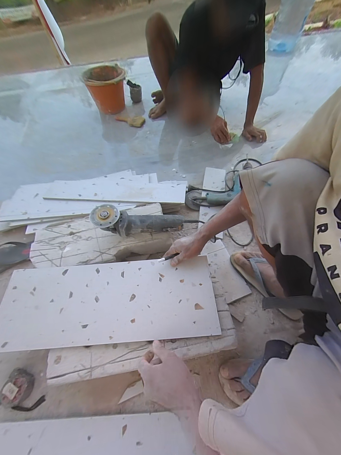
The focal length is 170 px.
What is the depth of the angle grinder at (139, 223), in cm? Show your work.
Edge pixels: (96, 206), (202, 222)
Physical span: about 34.4 cm
Span in the image = sqrt((202 - 96)^2 + (222 - 206)^2) = 107 px
Distance = focal length * physical span / span in the image = 170 * 34.4 / 107 = 54.7 cm
